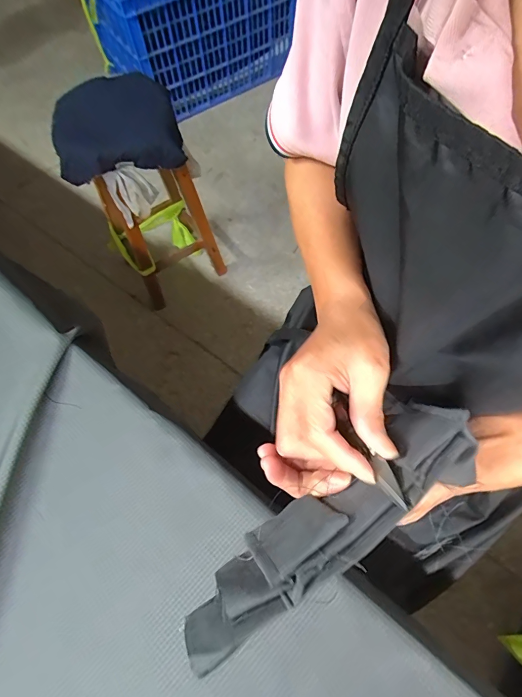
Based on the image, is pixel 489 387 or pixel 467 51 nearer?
pixel 467 51

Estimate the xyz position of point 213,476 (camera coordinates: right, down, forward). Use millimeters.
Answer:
(-43, 115, 340)

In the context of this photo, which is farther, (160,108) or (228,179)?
(228,179)

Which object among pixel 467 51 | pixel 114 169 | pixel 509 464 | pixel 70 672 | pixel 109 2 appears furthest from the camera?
pixel 109 2

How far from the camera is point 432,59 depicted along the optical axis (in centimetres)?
15.7

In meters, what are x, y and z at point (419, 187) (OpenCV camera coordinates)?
(0.071, -0.072, 0.168)

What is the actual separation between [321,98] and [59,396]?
35.9 cm

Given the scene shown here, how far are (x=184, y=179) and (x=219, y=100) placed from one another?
0.98 metres

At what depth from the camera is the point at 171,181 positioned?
121.1 cm

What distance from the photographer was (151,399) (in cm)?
54.0

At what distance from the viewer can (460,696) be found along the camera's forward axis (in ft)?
0.88

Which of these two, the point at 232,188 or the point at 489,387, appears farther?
the point at 232,188

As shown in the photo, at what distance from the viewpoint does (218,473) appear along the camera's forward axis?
0.34 m

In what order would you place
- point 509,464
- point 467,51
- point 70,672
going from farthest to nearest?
point 70,672 > point 509,464 > point 467,51

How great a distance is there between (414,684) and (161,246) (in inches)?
53.42

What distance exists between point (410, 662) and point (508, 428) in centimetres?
19.2

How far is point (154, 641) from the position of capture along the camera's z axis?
29.1 cm

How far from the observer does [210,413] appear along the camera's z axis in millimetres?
1278

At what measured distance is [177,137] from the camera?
33.98 inches

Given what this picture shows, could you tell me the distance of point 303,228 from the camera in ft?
1.10

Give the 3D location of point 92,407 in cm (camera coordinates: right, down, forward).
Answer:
(-16.9, 5.9, 37.6)

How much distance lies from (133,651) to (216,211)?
1.44 m

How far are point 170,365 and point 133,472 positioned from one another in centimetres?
91.0
